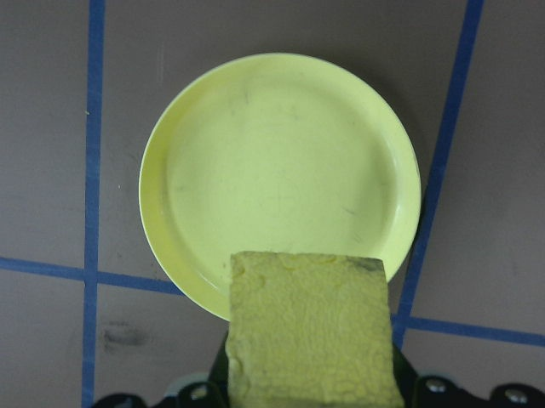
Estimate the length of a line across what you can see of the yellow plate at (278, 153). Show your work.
Physical size ≈ 18.2 cm
Edge pixels: (140, 212), (411, 144)
Size in pixels = √((411 - 140)² + (212 - 144)²) = 279 px
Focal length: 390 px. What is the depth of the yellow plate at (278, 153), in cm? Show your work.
Depth = focal length · physical size / size in pixels = 390 · 18.2 / 279 = 25.4 cm
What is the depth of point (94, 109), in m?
0.267
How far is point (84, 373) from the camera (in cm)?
31.9
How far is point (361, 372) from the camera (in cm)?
11.5
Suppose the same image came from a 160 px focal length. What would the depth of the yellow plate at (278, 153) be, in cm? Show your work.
Depth = focal length · physical size / size in pixels = 160 · 18.2 / 279 = 10.4 cm
